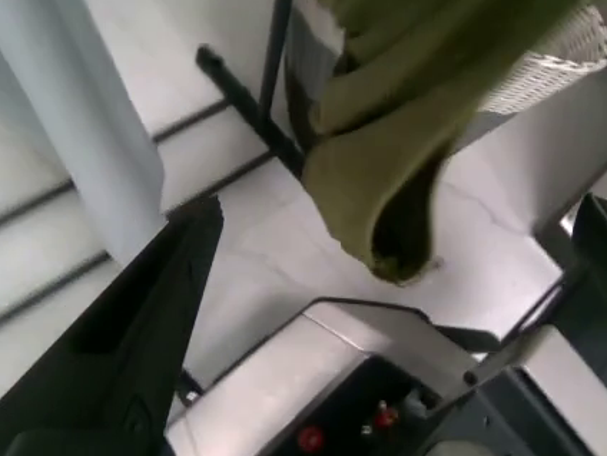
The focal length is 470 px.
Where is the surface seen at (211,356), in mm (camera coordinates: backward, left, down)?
(-799, 150, 212)

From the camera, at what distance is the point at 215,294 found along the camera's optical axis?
2.766 ft

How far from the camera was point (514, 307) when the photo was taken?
933mm

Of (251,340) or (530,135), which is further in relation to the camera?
(530,135)

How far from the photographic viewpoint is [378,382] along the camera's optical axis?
1.945ft

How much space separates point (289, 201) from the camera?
36.28 inches

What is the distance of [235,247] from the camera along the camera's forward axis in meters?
0.872

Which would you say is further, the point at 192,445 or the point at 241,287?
the point at 241,287

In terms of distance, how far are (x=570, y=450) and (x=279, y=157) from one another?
0.728 metres

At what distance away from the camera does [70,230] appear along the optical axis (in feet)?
2.730

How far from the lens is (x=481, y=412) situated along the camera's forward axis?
364 mm

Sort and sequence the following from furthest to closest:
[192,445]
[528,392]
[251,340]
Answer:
[251,340] > [192,445] > [528,392]

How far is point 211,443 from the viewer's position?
0.534 meters

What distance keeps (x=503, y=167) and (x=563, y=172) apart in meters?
0.176

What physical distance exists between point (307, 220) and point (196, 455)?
19.05 inches

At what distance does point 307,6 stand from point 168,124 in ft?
1.341

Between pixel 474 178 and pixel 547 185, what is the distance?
202 millimetres

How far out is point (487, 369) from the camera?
383 millimetres

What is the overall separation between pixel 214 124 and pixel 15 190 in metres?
0.354

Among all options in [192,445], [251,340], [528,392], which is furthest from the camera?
[251,340]

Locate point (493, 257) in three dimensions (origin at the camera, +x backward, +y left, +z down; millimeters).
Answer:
(-964, -408, 63)

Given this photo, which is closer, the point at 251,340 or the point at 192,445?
the point at 192,445

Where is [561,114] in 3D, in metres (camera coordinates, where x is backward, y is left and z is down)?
(-1.151, -0.680, -0.301)
